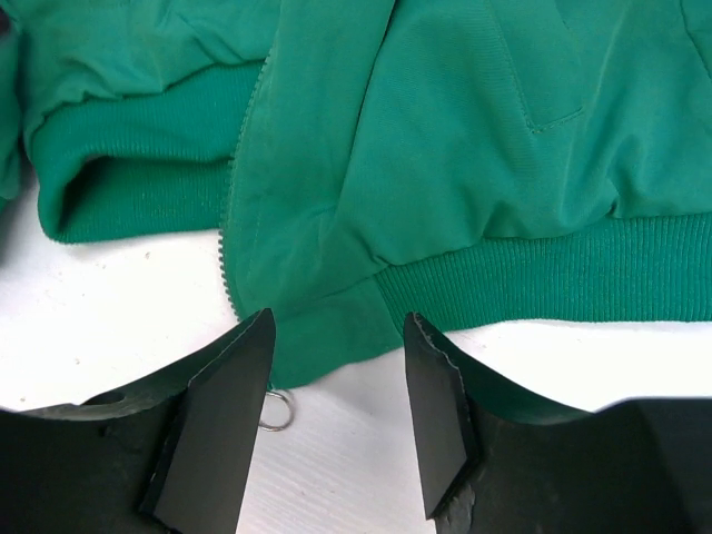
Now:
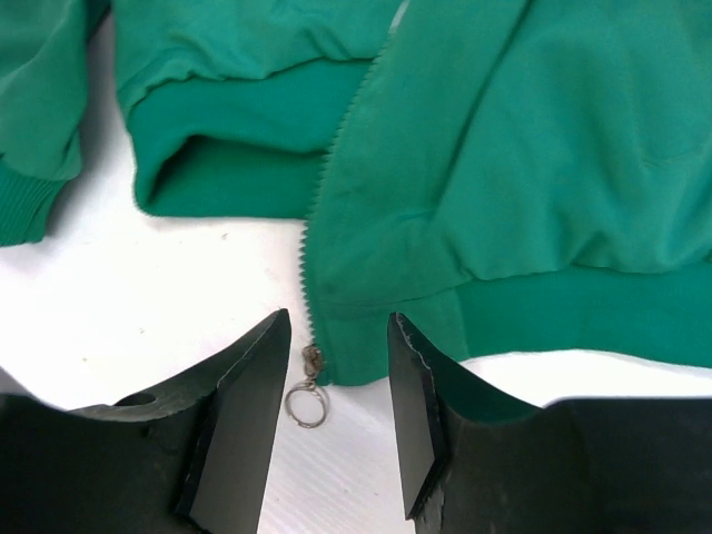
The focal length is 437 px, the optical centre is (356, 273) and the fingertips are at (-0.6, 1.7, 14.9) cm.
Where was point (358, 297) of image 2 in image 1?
[283, 298]
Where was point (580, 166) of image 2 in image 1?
[472, 139]
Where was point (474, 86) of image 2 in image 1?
[361, 74]
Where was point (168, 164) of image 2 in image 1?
[73, 188]
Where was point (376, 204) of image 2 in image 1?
[284, 204]
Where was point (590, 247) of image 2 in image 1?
[496, 219]
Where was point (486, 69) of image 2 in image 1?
[371, 56]
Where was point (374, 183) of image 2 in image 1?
[280, 183]
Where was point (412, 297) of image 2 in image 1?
[331, 292]
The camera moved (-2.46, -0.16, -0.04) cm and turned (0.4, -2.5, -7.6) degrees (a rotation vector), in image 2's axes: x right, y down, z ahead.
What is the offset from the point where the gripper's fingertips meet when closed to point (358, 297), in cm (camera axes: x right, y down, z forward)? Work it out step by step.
Same point in image 1: (283, 298)
Lens distortion: small
With the camera's turn undone = (283, 298) rotated by (-0.4, 2.5, 7.6) degrees = (300, 292)
Parallax in x = 300 − 358 = -58 px
Pixels from centre = 300 − 356 = -56 px
Depth = (focal length × move right − pixels from centre × move ahead) ÷ parallax = (437 × (-2.46) − (-56) × (-0.04)) ÷ (-58) = (-1075.02 − 2.24) ÷ (-58) = -1077.26 ÷ (-58) = 18.6 cm
Right of the camera = (x − centre x) × depth ÷ focal length = (358 − 356) × 18.6 ÷ 437 = 0.1 cm
Down from the camera = (y − centre y) × depth ÷ focal length = (297 − 273) × 18.6 ÷ 437 = 1.0 cm
Offset = (right, down, depth) − fingertips = (0.1, 1.0, 18.6) − (-0.6, 1.7, 14.9) = (0.7, -0.7, 3.7) cm
Between the fingers? no
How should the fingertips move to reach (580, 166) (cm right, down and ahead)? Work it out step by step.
Same point in image 1: (472, 139)
Lens distortion: small
With the camera's turn undone = (472, 139) rotated by (-0.4, 2.5, 7.6) degrees = (509, 158)
Parallax in x = 509 − 580 = -71 px
Pixels from centre = 509 − 356 = 153 px
Depth = (focal length × move right − pixels from centre × move ahead) ÷ parallax = (437 × (-2.46) − 153 × (-0.04)) ÷ (-71) = (-1075.02 − (-6.12)) ÷ (-71) = -1068.9 ÷ (-71) = 15.1 cm
Right of the camera = (x − centre x) × depth ÷ focal length = (580 − 356) × 15.1 ÷ 437 = 7.7 cm
Down from the camera = (y − centre y) × depth ÷ focal length = (166 − 273) × 15.1 ÷ 437 = -3.7 cm
Offset = (right, down, depth) − fingertips = (7.7, -3.7, 15.1) − (-0.6, 1.7, 14.9) = (8.3, -5.4, 0.2) cm
Between the fingers? no
